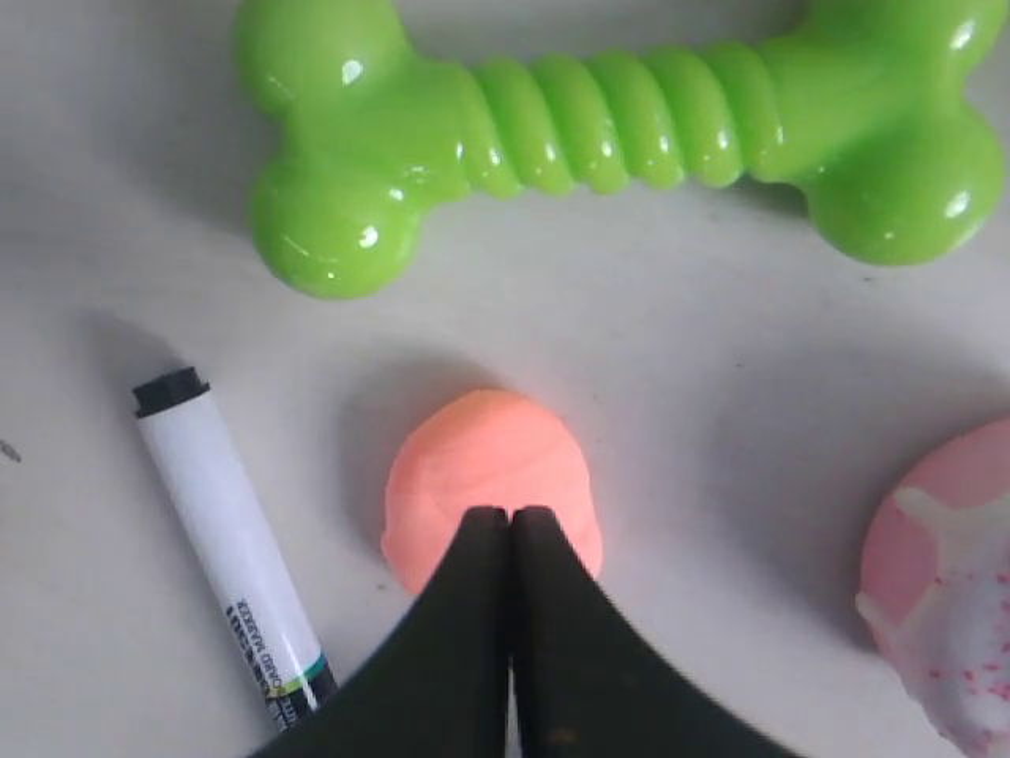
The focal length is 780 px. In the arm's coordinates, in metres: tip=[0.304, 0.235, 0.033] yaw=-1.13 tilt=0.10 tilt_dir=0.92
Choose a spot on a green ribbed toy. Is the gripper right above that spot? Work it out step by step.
Green ribbed toy: pixel (846, 109)
Going straight down, the gripper lands at: (516, 473)
Gap right in the image ≈ 0.053 m
Gap up in the image ≈ 0.069 m
Image right, in the arm's axes = (cos(yaw), sin(yaw)) = (cos(-1.13), sin(-1.13)) = (0.427, -0.904)
Image up, in the arm's axes = (-sin(yaw), cos(yaw)) = (0.904, 0.427)
Move = gap right × image right + gap up × image up = 0.053 × (0.427, -0.904) + 0.069 × (0.904, 0.427) = (0.085, -0.018) m
New position = tip + move = (0.304, 0.235) + (0.085, -0.018) = (0.389, 0.217) m
Length of the move = √(0.085² + (-0.018)²) = 0.087 m
Lined up (within 0.02 m)? 0.087 ≥ 0.02, so no
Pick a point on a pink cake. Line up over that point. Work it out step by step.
Pink cake: pixel (935, 596)
Going straight down, the gripper lands at: (516, 473)
Gap right in the image ≈ 0.075 m
Gap up in the image ≈ -0.013 m
Image right, in the arm's axes = (cos(yaw), sin(yaw)) = (cos(-1.13), sin(-1.13)) = (0.427, -0.904)
Image up, in the arm's axes = (-sin(yaw), cos(yaw)) = (0.904, 0.427)
Move = gap right × image right + gap up × image up = 0.075 × (0.427, -0.904) + (-0.013) × (0.904, 0.427) = (0.020, -0.073) m
New position = tip + move = (0.304, 0.235) + (0.020, -0.073) = (0.324, 0.162) m
Length of the move = √(0.020² + (-0.073)²) = 0.076 m
Lined up to begin with (within 0.02 m)? 0.076 ≥ 0.02, so no
